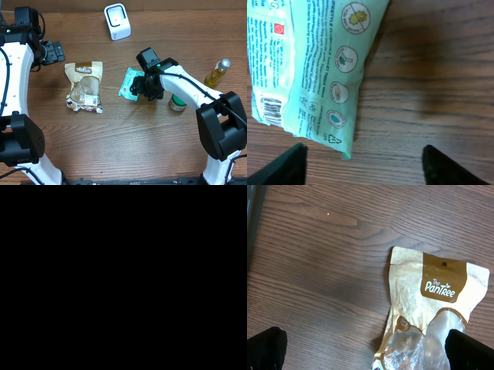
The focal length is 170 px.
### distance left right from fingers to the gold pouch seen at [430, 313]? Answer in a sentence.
My estimate is 3.6 inches right.

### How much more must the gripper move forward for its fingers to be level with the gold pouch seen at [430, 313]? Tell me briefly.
Around 4.4 inches forward.

